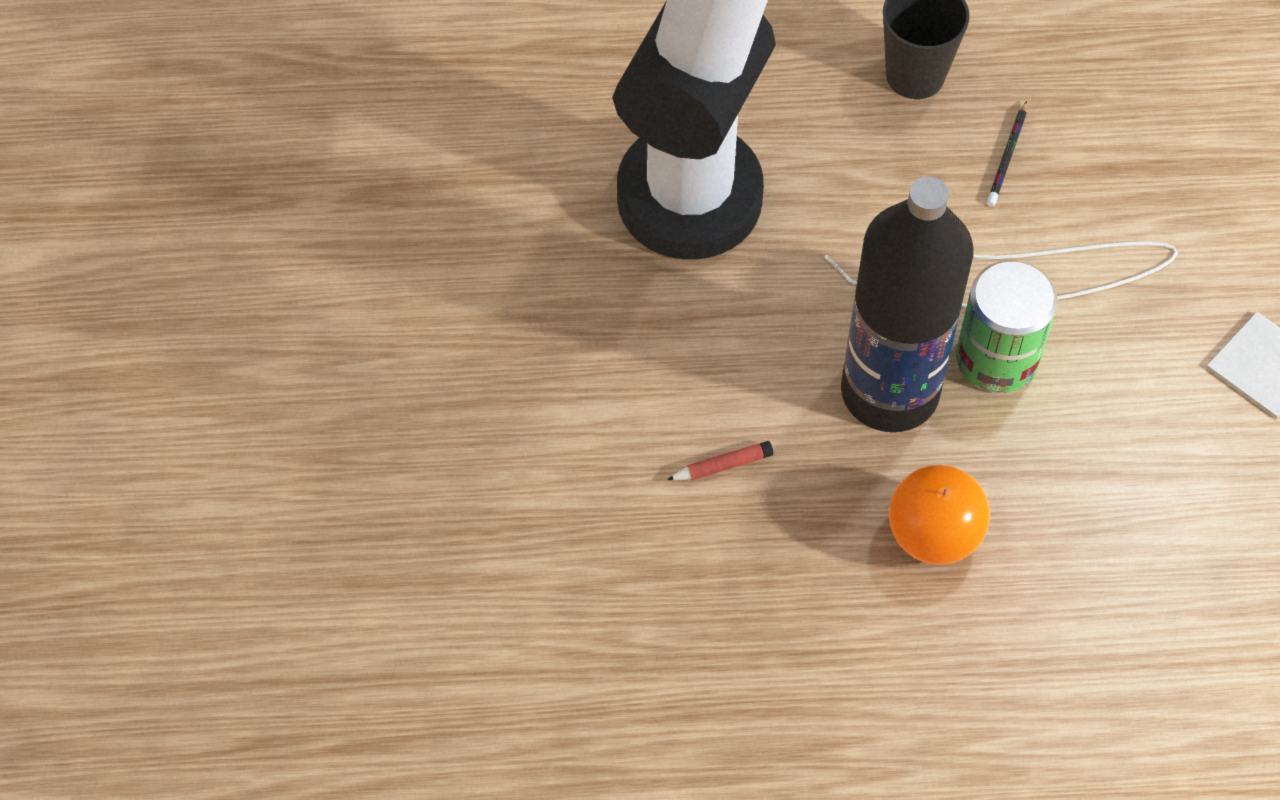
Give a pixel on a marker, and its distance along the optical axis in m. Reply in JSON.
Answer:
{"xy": [724, 462], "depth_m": 2.057}

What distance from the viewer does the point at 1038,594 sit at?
2012 mm

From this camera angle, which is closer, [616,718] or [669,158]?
[616,718]

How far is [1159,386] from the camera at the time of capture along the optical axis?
2.109m

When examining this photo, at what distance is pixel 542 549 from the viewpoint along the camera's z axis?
2031 mm

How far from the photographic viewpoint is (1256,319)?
84.06 inches

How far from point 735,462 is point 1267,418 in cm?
47.1

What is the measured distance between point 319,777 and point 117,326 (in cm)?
47.1

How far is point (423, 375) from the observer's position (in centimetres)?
211.2

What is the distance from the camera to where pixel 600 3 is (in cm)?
231.0

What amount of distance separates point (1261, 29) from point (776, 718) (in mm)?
856

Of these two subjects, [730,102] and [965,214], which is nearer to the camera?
[730,102]

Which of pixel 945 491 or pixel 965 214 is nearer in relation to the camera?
pixel 945 491

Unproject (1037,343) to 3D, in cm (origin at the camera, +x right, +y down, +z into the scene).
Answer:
(33.9, -4.8, 203.7)

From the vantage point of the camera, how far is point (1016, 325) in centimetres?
201.0

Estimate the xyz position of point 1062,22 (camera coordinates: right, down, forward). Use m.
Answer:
(0.407, -0.364, 2.300)

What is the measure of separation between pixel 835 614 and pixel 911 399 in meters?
0.195

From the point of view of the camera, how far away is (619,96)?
2.006 m

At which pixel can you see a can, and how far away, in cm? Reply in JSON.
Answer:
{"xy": [1006, 326], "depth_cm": 201.0}
